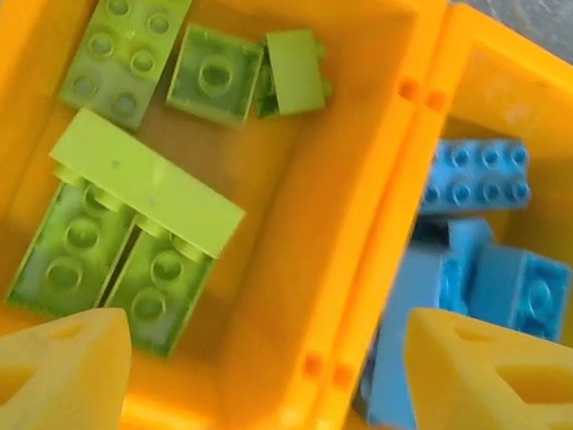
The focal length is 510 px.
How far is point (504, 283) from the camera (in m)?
0.191
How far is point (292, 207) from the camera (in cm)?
19.5
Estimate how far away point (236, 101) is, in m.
0.196
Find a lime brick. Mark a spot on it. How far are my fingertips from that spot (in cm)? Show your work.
Where the fingertips would meet: at (267, 337), depth ≈ 9.3 cm
Lime brick: at (148, 186), depth ≈ 16.8 cm
Ahead = object depth − fingertip depth = 16.8 − 9.3 = 7.5 cm
Right of the fingertips ≈ -3.8 cm
Down from the fingertips ≈ -2.2 cm
Straight-line distance = √(ahead² + right² + down²) = √(7.5² + (-3.8)² + (-2.2)²) = 8.7 cm
